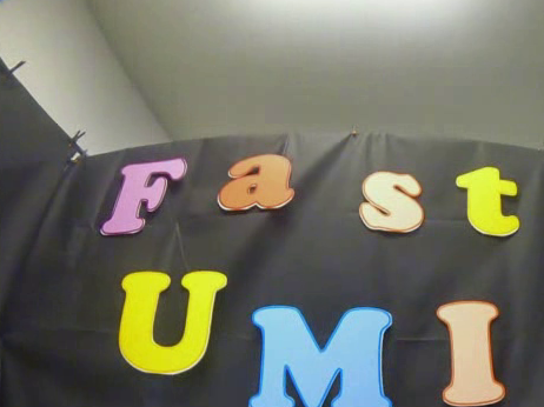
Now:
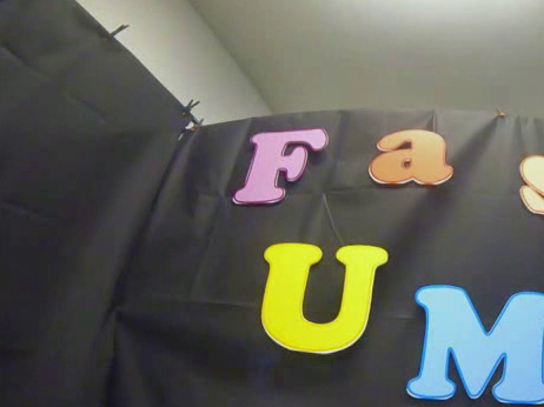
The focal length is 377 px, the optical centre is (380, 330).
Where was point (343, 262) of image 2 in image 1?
[187, 288]
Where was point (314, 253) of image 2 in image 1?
[164, 280]
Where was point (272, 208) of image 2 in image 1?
[134, 238]
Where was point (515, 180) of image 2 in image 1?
[356, 198]
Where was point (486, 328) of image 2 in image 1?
[321, 345]
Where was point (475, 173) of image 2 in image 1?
[316, 194]
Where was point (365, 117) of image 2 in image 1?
[224, 143]
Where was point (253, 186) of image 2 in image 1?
[118, 217]
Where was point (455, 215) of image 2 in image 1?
[294, 237]
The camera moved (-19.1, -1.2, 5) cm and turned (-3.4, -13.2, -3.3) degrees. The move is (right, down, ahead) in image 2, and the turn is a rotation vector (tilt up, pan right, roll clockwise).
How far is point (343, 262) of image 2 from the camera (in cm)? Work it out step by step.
Match in image 1: (187, 288)
Lens distortion: too large to triangulate
Depth: about 97.6 cm
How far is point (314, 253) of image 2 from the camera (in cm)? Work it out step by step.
Match in image 1: (164, 280)
Lens distortion: too large to triangulate
Depth: about 99.1 cm
